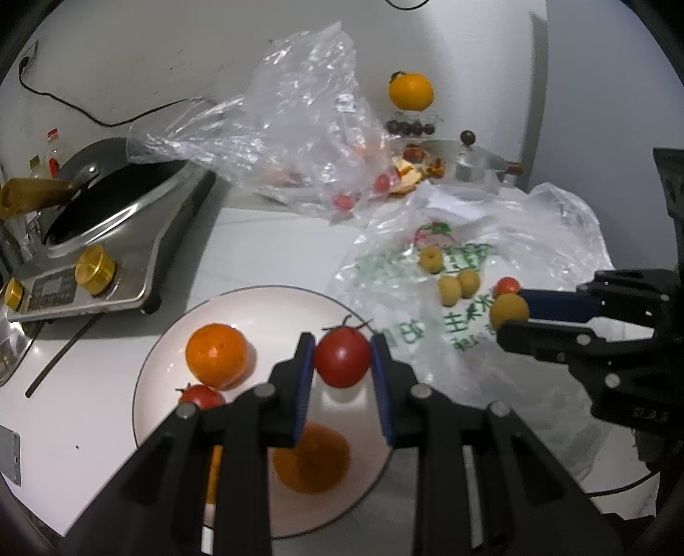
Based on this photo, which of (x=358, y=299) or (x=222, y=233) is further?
(x=222, y=233)

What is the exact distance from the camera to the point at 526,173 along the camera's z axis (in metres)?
0.73

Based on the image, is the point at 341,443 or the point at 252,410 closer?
the point at 252,410

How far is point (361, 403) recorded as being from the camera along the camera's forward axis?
5.89 inches

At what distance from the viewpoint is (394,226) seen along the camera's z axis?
0.25 meters

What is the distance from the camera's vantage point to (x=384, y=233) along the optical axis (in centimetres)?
25.5

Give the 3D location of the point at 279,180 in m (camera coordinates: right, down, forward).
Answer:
(-0.082, -0.131, 0.334)

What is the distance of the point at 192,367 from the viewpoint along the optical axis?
0.14 meters

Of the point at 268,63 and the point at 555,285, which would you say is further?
the point at 555,285

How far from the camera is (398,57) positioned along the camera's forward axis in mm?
458

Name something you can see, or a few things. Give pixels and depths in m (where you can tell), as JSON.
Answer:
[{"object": "white plate", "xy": [261, 308], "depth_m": 0.198}, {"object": "wok", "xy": [107, 223]}, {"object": "red tomato", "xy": [343, 357], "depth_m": 0.105}, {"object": "crumpled clear bag", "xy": [291, 124]}]

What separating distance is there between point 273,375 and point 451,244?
24.5 cm

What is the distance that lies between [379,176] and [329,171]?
0.08 m

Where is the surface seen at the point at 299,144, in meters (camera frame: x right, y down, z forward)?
(-0.049, -0.163, 0.292)

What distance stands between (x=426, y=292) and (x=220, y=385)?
0.19 m

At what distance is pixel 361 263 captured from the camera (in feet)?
0.83

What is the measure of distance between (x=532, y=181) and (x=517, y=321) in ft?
2.17

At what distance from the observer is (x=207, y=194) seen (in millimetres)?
415
